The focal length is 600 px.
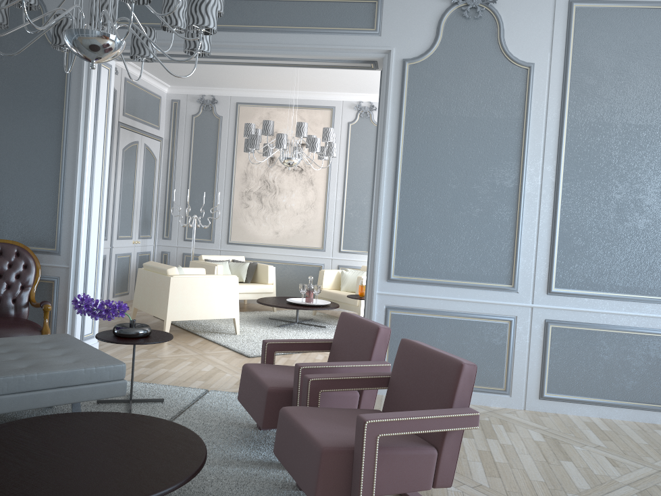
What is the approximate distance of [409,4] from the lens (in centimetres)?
383

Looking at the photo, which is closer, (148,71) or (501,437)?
(501,437)

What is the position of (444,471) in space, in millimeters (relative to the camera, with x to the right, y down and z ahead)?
(401, 784, 2128)

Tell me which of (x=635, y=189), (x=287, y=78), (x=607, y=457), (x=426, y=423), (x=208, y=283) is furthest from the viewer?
(x=287, y=78)

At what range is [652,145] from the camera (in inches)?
144

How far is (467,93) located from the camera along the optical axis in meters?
3.80

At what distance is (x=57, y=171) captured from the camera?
13.7 ft

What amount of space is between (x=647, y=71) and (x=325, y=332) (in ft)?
11.8

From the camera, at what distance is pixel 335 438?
2.04m

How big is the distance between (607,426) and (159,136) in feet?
20.3

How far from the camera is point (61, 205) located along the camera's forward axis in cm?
416

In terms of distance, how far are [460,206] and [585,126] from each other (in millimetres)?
902

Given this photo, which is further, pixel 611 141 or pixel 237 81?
pixel 237 81

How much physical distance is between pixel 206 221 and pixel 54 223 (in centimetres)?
365

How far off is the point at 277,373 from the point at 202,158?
5.42m

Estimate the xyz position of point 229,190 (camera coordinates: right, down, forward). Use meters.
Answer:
(-1.31, -0.74, 7.76)

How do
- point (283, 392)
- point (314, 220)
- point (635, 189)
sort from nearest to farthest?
point (283, 392)
point (635, 189)
point (314, 220)

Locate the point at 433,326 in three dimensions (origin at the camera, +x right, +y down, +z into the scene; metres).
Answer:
(0.66, 0.51, 3.87)

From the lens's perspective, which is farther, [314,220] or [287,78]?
[314,220]

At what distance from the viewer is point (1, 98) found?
421 cm

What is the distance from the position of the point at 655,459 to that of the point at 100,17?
130 inches

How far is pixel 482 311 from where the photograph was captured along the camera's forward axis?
151 inches

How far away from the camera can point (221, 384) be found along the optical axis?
12.8 feet
